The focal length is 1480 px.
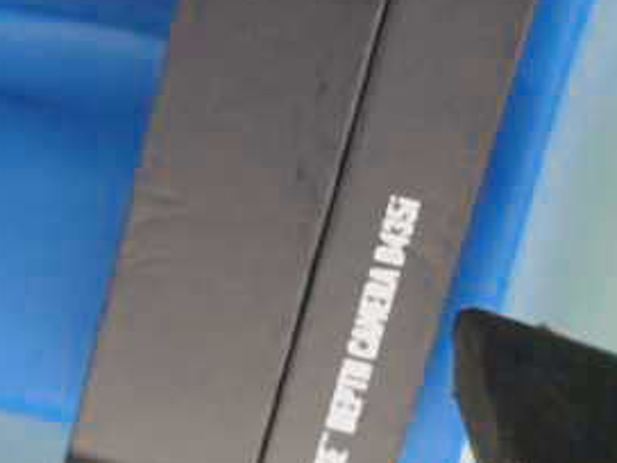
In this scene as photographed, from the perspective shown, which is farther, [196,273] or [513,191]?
[513,191]

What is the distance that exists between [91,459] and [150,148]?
0.051 metres

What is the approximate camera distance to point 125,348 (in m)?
0.230

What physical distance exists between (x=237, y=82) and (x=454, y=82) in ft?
0.105

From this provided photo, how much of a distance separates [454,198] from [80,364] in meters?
0.129

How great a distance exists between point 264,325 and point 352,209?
0.074 feet

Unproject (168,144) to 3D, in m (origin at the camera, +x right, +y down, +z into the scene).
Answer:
(-0.021, -0.013, 0.224)

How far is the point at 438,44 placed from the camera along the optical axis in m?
0.219

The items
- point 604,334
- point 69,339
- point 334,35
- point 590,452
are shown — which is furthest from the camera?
point 69,339

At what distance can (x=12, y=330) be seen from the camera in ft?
1.061

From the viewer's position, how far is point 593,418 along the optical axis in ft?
0.394

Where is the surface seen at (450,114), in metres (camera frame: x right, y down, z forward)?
(0.021, -0.017, 0.221)

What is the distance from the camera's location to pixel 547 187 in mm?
318

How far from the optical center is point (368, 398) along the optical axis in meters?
0.229

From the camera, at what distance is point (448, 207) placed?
0.733ft

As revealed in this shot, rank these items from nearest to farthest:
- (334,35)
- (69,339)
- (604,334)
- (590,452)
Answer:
(590,452) < (334,35) < (604,334) < (69,339)

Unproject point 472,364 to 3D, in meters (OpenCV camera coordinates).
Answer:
(0.017, 0.014, 0.153)

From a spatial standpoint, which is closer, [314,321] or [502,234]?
[314,321]

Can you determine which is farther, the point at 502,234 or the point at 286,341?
the point at 502,234

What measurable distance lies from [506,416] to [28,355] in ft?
0.654

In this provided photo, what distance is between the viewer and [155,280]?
0.228 meters

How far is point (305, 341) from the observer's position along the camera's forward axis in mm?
228
